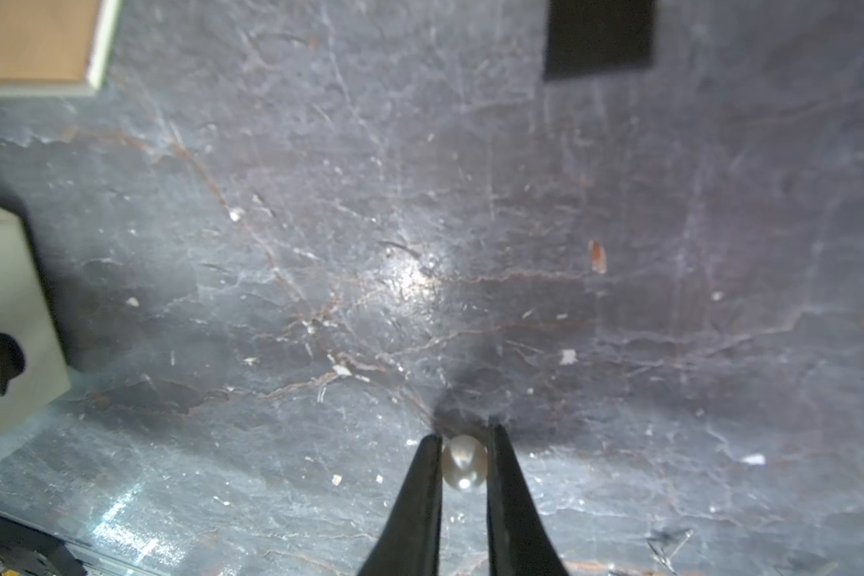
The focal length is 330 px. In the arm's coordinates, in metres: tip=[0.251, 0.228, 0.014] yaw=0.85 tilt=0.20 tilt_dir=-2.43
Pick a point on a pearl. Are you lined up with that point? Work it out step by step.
Pearl: pixel (464, 459)
Going straight down, the gripper lands at: (460, 462)
Offset right in the picture ≈ 0.002 m
Offset up in the picture ≈ 0.003 m
Picture right, in the arm's axes = (cos(yaw), sin(yaw)) = (cos(0.85), sin(0.85)) = (0.660, 0.751)
Picture up, in the arm's axes = (-sin(yaw), cos(yaw)) = (-0.751, 0.660)
Move = offset right × picture right + offset up × picture up = 0.002 × (0.660, 0.751) + 0.003 × (-0.751, 0.660) = (-0.001, 0.003) m
Target = tip + move = (0.251, 0.228) + (-0.001, 0.003) = (0.250, 0.231) m
Length of the move = √((-0.001)² + 0.003²) = 0.003 m
Lined up (within 0.02 m)? 0.003 < 0.02, so yes
